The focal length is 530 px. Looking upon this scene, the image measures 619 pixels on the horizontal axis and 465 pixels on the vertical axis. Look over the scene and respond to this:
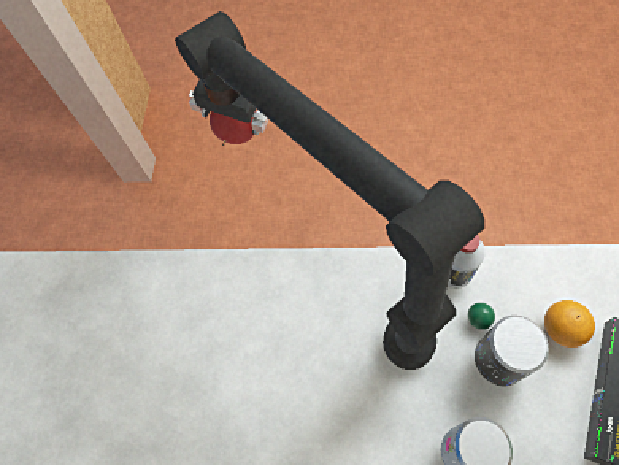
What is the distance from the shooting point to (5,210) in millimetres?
1964

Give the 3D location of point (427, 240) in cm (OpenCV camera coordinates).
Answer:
(9.7, 0.6, 43.5)

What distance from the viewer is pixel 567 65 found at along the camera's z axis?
2064 mm

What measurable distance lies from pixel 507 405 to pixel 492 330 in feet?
0.449

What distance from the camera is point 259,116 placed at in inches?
30.52

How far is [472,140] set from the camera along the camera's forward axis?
1.953 meters

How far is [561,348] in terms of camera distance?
2.627ft

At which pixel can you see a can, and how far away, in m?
(476, 449), 0.645 m

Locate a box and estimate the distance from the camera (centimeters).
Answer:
[616, 395], 73.6 centimeters

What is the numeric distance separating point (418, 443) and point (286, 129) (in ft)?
1.594

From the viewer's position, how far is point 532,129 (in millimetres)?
1955

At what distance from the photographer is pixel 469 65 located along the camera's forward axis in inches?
82.54

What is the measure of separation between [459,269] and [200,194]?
4.364 ft

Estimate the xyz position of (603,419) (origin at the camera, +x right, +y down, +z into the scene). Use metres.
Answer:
(0.390, 0.245, 0.726)

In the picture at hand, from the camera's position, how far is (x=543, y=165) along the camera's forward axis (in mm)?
1890

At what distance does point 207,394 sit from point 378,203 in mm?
472
